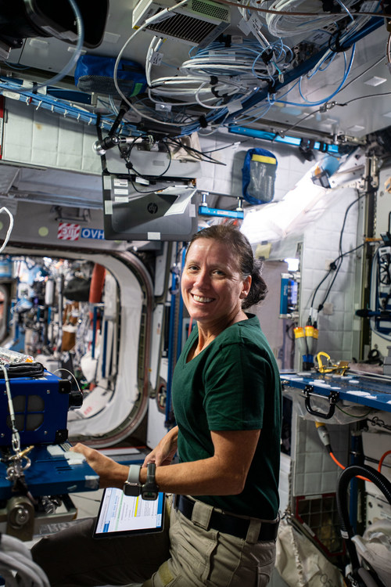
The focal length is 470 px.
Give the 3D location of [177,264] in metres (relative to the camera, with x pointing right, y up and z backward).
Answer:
(-0.22, 0.35, -5.68)

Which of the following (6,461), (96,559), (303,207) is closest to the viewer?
(6,461)

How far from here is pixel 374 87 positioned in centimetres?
343

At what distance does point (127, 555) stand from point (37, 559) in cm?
38

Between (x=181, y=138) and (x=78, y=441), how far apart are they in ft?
13.5

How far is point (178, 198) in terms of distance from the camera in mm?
3729

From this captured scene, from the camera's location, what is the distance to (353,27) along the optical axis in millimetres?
2443

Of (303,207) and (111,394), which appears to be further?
(111,394)

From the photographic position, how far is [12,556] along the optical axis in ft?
4.02

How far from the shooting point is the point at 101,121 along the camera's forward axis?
3385 millimetres

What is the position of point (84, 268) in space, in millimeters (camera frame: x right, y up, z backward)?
(-2315, 532, -9828)

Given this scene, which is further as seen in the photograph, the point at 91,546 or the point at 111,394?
the point at 111,394

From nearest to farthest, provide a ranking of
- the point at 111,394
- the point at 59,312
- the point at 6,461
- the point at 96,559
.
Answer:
the point at 6,461 → the point at 96,559 → the point at 111,394 → the point at 59,312

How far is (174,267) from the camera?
5637 millimetres

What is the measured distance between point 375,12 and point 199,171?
176 centimetres

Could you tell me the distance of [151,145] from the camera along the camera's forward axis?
140 inches

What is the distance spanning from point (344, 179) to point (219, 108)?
209 centimetres

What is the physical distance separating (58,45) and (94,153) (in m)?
0.79

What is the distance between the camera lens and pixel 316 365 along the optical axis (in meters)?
4.24

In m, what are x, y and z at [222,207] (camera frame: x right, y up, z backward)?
(0.31, 0.98, -5.34)

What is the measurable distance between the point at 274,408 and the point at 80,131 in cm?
267

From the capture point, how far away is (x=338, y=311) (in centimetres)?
455

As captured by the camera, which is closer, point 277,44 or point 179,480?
point 179,480
